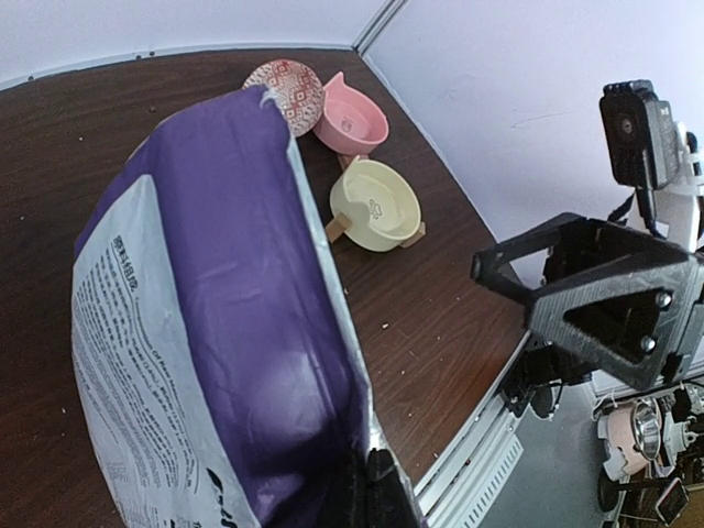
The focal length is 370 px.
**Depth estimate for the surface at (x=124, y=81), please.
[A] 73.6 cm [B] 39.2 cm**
B

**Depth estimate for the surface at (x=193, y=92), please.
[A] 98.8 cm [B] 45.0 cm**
B

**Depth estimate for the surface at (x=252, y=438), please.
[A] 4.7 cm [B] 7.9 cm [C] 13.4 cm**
B

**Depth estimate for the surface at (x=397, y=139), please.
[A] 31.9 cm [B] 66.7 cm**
B

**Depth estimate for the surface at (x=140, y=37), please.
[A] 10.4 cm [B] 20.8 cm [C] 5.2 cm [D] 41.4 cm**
D

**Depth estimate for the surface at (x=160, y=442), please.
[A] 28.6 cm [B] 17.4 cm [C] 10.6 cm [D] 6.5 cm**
C

